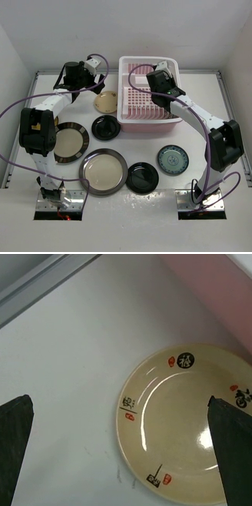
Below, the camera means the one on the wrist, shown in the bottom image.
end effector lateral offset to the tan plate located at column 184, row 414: right by 5.8 centimetres
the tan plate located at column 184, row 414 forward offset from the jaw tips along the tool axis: 7.3 centimetres
